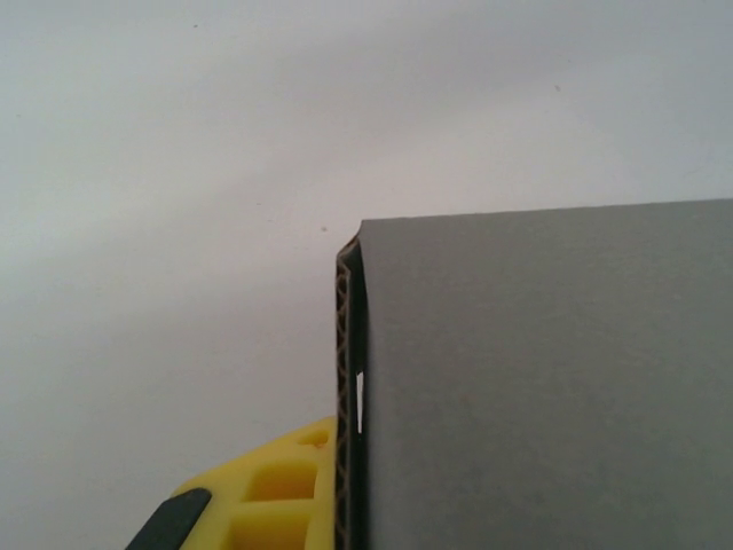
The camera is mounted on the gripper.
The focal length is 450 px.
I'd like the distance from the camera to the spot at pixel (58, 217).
18.9 centimeters
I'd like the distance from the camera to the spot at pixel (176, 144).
22.0 centimeters
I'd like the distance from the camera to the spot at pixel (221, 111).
23.8 centimeters
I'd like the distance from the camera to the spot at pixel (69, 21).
28.4 centimeters
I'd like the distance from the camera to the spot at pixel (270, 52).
27.7 centimeters
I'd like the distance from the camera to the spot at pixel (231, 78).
25.7 centimeters
